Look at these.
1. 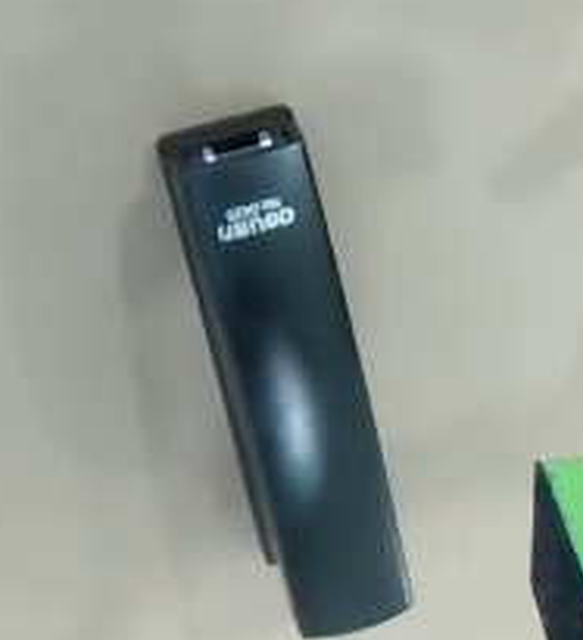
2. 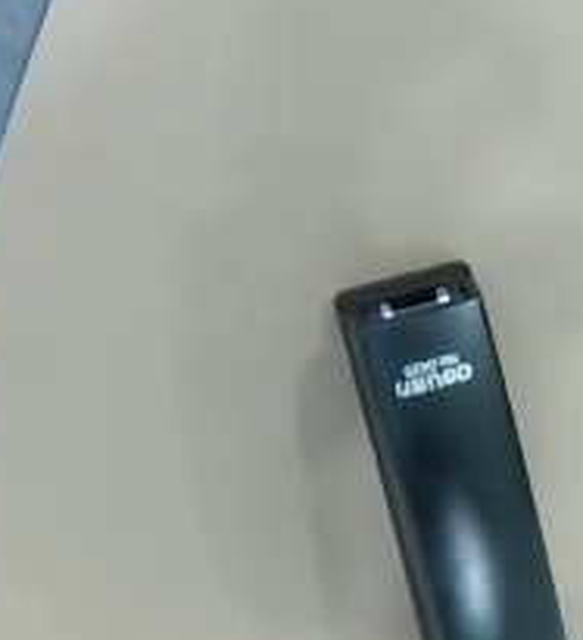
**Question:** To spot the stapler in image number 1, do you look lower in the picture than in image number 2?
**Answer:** no

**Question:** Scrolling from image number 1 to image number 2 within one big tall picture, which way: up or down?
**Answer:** up

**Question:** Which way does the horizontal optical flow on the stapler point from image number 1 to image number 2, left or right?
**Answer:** right

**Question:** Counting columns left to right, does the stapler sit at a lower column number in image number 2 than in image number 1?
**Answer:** no

